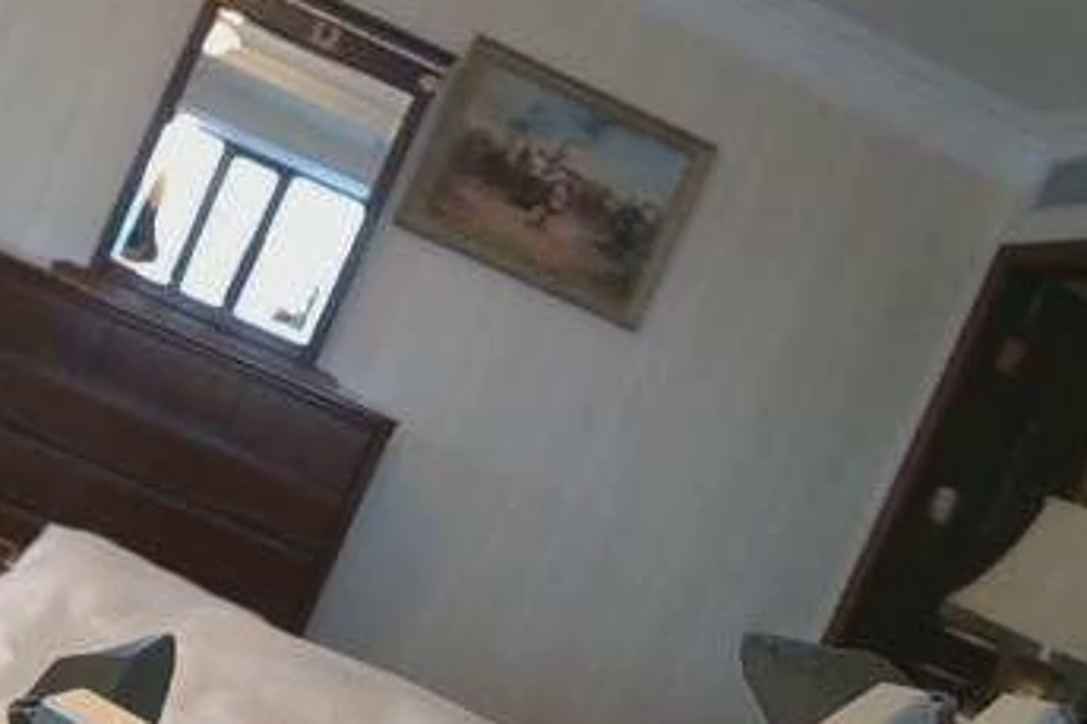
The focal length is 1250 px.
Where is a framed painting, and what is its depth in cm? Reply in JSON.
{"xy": [557, 181], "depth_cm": 370.6}
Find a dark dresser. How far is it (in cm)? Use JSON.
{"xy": [134, 434], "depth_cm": 316.1}
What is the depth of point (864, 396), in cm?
386.2
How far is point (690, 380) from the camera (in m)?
3.798
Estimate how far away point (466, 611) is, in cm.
376.5
